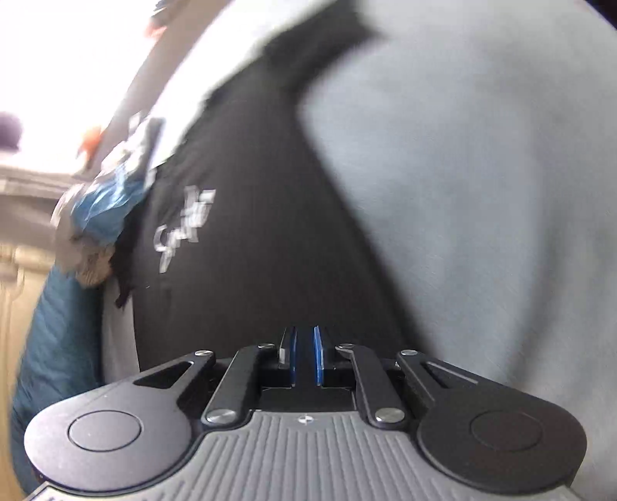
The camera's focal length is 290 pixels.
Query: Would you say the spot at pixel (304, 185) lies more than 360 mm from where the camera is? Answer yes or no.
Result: no
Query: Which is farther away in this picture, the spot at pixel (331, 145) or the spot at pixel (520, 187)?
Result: the spot at pixel (331, 145)
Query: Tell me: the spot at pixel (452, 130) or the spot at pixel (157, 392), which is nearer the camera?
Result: the spot at pixel (157, 392)
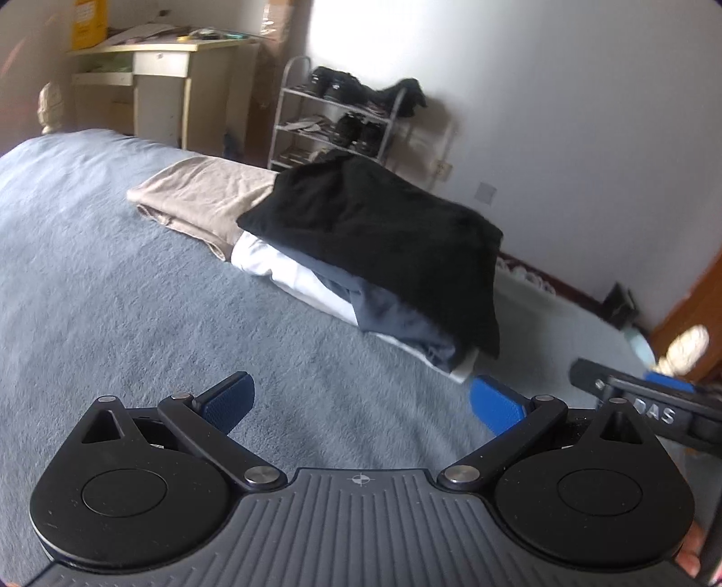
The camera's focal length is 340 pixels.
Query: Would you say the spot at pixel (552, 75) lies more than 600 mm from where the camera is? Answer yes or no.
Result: yes
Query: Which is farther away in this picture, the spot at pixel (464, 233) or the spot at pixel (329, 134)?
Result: the spot at pixel (329, 134)
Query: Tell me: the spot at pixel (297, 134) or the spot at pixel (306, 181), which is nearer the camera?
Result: the spot at pixel (306, 181)
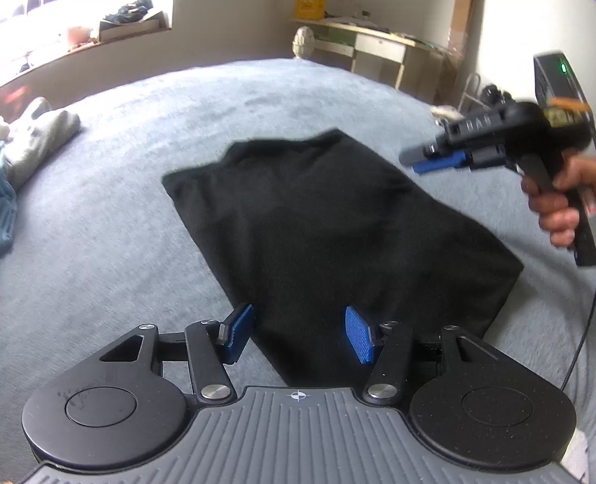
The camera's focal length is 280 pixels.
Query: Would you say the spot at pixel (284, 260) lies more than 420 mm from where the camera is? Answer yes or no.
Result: no
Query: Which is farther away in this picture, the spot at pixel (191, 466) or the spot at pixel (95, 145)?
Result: the spot at pixel (95, 145)
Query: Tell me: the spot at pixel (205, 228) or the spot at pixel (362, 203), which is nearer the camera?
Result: the spot at pixel (205, 228)
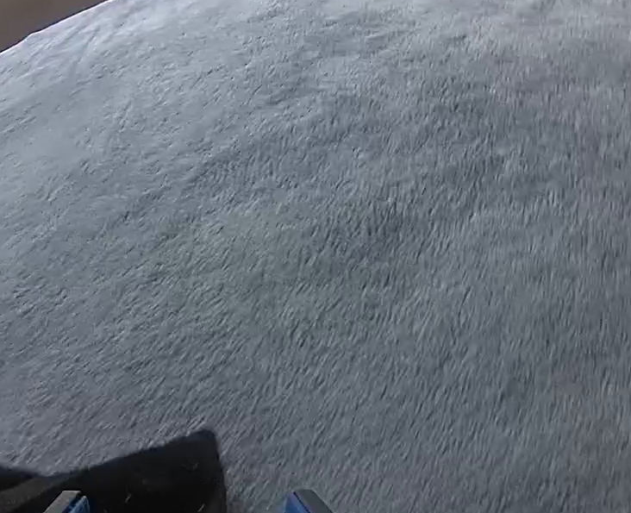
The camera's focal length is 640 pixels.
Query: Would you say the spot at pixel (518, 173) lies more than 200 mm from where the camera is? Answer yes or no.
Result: yes
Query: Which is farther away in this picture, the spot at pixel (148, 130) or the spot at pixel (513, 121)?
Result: the spot at pixel (148, 130)
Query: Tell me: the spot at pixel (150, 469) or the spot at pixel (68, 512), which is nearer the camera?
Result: the spot at pixel (68, 512)
